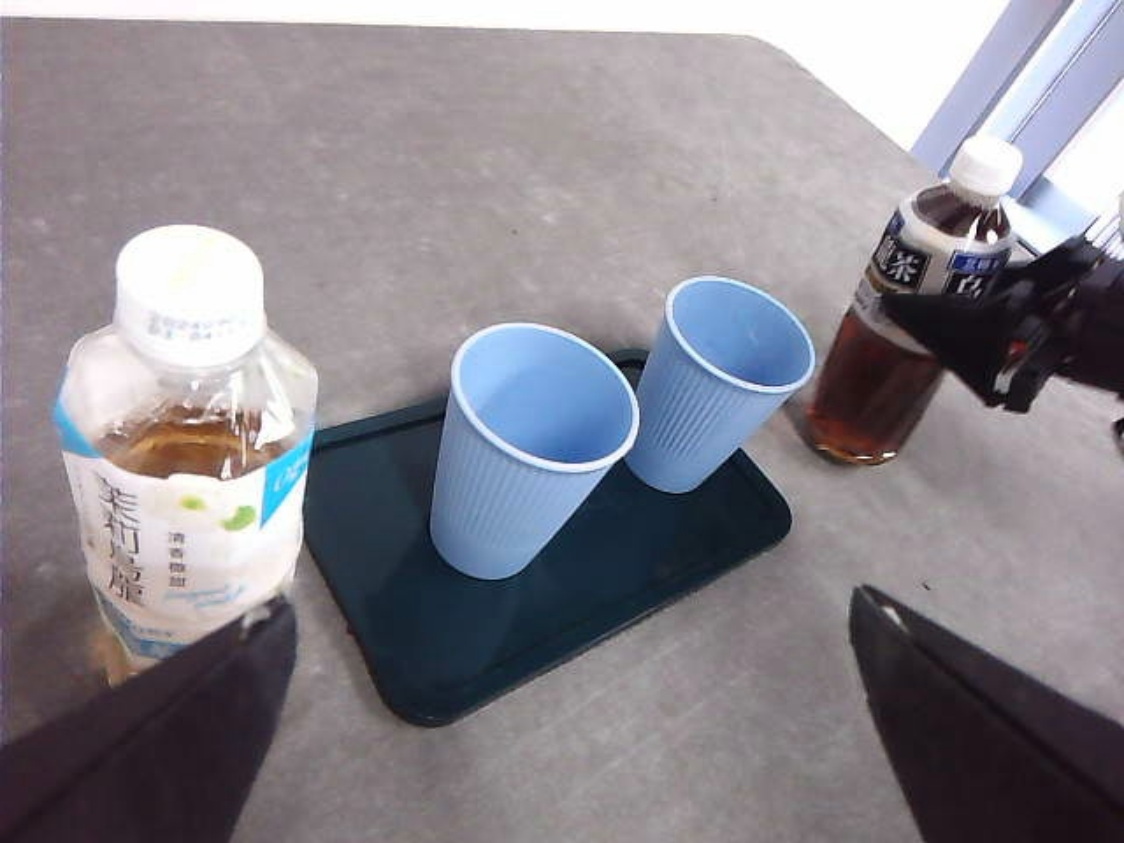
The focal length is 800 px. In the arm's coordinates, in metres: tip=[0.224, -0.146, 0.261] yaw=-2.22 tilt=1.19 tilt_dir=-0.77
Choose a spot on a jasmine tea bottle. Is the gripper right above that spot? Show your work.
Jasmine tea bottle: pixel (185, 457)
Going straight down, the gripper lands: below the picture
Error right in the picture ≈ -0.083 m
Error up in the picture ≈ 0.068 m
Picture right, in the arm's axes = (cos(yaw), sin(yaw)) = (cos(-2.22), sin(-2.22)) = (-0.605, -0.797)
Picture up, in the arm's axes = (-sin(yaw), cos(yaw)) = (0.797, -0.605)
Move = error right * picture right + error up * picture up = -0.083 * (-0.605, -0.797) + 0.068 * (0.797, -0.605) = (0.104, 0.025) m
Goal = tip + move = (0.224, -0.146) + (0.104, 0.025) = (0.328, -0.121) m
Length of the move = sqrt(0.104^2 + 0.025^2) = 0.107 m
Lined up (within 0.02 m)? 0.107 >= 0.02, so no
